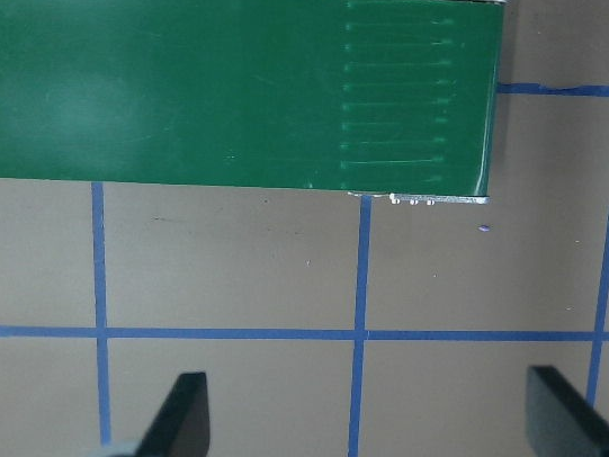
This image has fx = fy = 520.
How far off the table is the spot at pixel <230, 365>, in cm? 0.0
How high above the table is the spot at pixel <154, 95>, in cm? 6.8
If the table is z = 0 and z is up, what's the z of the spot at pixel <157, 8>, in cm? 6.8
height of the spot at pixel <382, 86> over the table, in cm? 6.9
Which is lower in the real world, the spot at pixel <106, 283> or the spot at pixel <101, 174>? spot at pixel <106, 283>
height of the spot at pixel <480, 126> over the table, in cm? 6.8
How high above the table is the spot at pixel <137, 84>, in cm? 6.8
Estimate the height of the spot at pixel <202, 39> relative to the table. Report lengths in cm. 6.8
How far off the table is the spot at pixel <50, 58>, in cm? 6.7
